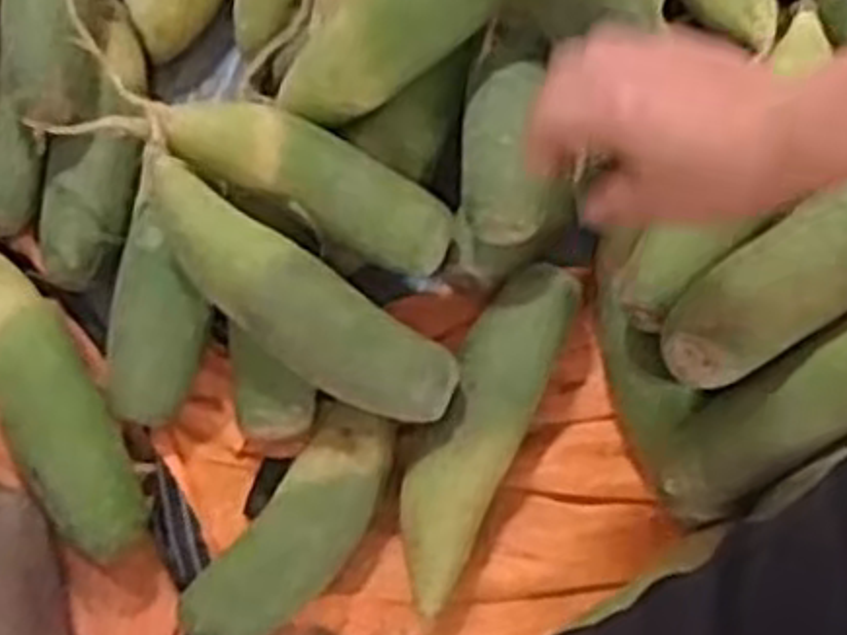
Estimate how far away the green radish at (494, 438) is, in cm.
71.1
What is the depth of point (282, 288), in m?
0.656
